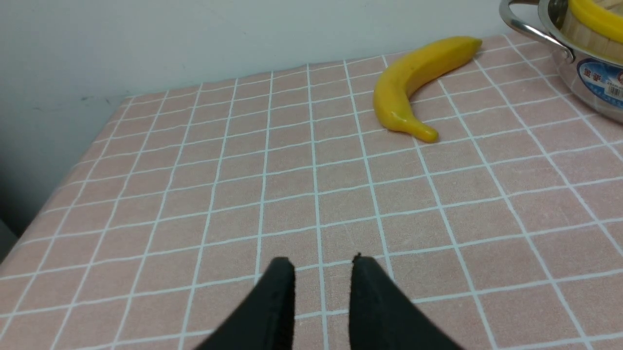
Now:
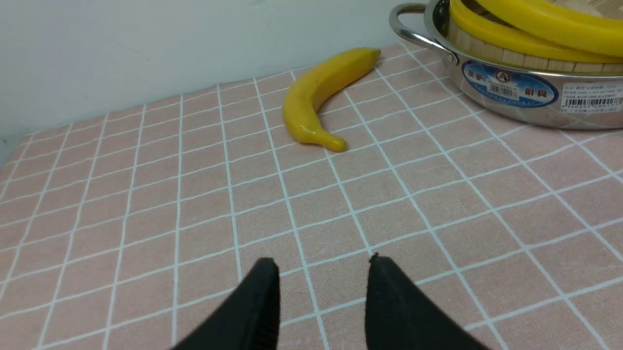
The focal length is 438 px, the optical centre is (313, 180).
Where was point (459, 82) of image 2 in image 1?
[569, 82]
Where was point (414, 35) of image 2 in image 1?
[527, 27]
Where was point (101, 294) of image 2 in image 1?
[189, 254]
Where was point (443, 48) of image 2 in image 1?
[558, 43]
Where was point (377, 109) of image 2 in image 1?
[474, 102]
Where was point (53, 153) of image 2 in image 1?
[150, 117]
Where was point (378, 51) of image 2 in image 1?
[480, 42]
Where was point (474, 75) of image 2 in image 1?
[591, 74]
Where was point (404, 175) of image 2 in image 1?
[500, 174]
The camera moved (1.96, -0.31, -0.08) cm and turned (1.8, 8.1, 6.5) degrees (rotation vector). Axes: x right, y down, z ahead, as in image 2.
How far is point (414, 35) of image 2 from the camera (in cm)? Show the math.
Same point in image 1: (527, 27)
Lens distortion: small
Without the rotation = (527, 27) rotated by (-1.8, -8.1, -6.5) degrees = (437, 32)
Disparity in x = 437 − 414 = 23 px
Pixels from centre = 437 − 313 = 124 px
Depth = (focal length × move right − pixels from centre × move ahead) / disparity = (438 × 1.96 − 124 × (-0.08)) / 23 = (858.48 − (-9.92)) / 23 = 868.4 / 23 = 37.8 cm
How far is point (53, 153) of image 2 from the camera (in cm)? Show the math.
Same point in image 1: (150, 117)
Lens distortion: small
Without the rotation = (150, 117) rotated by (-1.8, -8.1, -6.5) degrees = (70, 151)
Disparity in x = 70 − 53 = 17 px
Pixels from centre = 70 − 313 = -243 px
Depth = (focal length × move right − pixels from centre × move ahead) / disparity = (438 × 1.96 − (-243) × (-0.08)) / 17 = (858.48 − 19.44) / 17 = 839.04 / 17 = 49.4 cm
